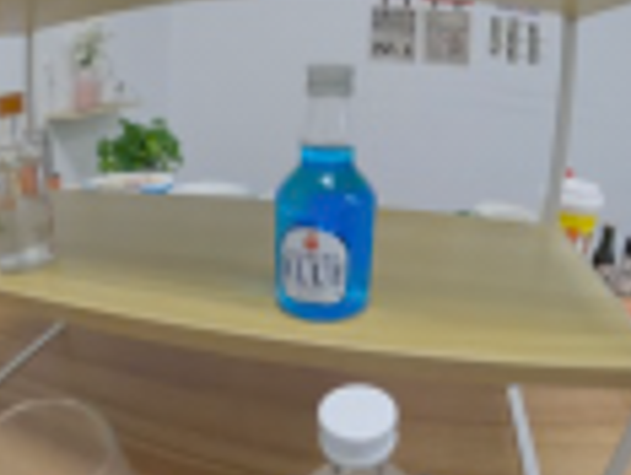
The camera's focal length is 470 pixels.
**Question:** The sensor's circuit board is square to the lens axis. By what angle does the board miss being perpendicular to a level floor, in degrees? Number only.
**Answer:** 20

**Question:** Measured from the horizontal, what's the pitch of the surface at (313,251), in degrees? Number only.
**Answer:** 88

